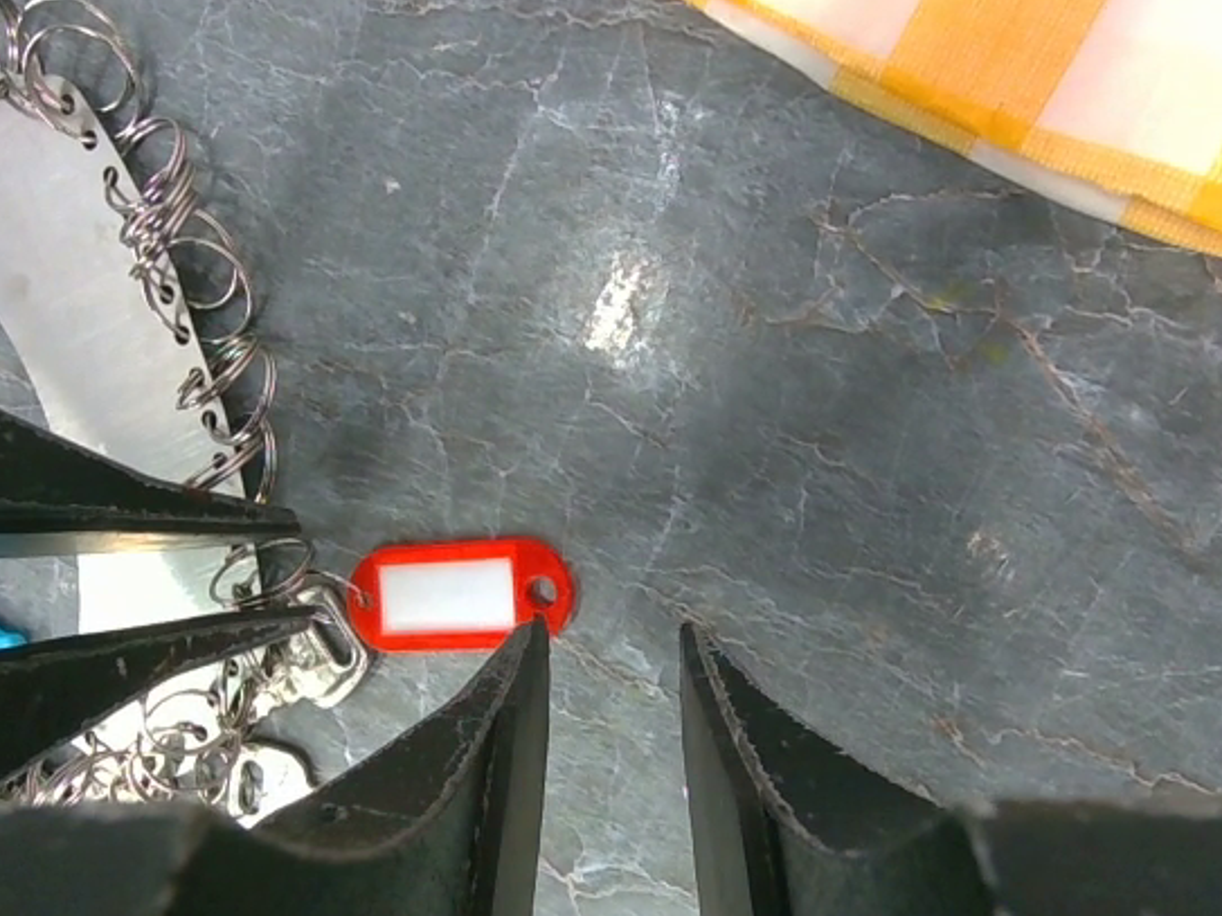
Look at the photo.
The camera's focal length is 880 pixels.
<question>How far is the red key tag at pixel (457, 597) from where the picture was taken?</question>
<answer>7.1 in</answer>
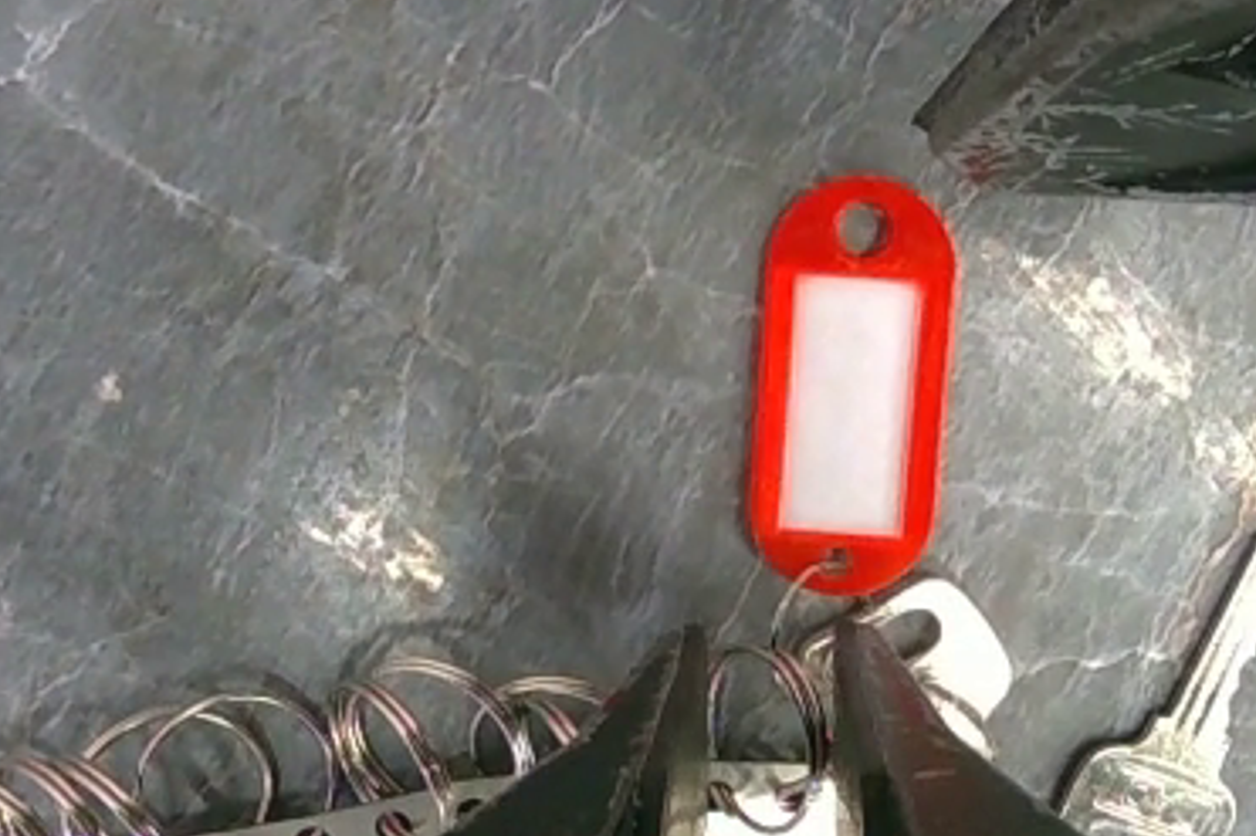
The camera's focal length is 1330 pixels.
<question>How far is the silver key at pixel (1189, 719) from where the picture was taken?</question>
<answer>6.8 in</answer>
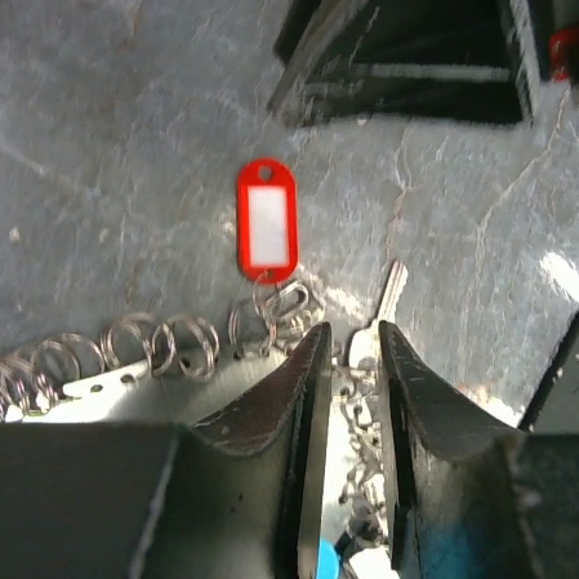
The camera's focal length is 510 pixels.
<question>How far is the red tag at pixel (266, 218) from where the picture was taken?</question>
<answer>7.7 in</answer>
